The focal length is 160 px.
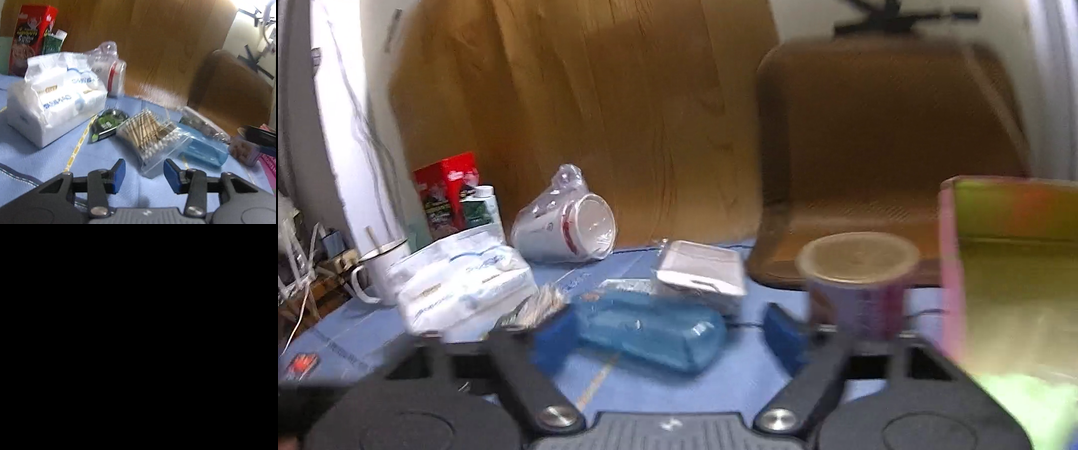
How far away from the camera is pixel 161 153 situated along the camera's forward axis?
19.5cm

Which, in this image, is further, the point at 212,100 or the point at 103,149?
the point at 212,100

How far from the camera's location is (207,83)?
47.1cm

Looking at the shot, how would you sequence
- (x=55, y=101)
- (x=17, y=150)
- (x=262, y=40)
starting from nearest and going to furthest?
(x=17, y=150)
(x=55, y=101)
(x=262, y=40)

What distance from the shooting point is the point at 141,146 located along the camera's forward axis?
0.199 m

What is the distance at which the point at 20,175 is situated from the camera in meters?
0.118

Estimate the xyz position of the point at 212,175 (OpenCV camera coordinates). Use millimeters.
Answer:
(115, 98, 218)

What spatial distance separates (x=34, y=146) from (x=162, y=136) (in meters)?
0.161

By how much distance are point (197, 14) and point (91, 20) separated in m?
0.308

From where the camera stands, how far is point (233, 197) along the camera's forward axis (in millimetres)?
55

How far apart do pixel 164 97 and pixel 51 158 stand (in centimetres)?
38.6

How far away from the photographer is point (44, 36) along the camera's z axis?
312mm

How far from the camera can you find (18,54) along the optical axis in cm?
29.9

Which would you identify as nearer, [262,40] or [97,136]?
[97,136]

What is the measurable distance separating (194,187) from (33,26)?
421 mm

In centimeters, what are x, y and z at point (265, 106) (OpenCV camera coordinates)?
(48.0, -3.2, 47.3)

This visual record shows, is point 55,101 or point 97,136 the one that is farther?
point 97,136

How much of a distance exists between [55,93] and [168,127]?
0.156 meters

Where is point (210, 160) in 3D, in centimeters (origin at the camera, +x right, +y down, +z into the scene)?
(11.9, 7.9, 23.9)

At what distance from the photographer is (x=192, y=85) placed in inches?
19.46

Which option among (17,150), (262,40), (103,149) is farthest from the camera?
(262,40)

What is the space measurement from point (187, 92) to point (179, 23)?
22.1cm

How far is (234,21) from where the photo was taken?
16.03 inches
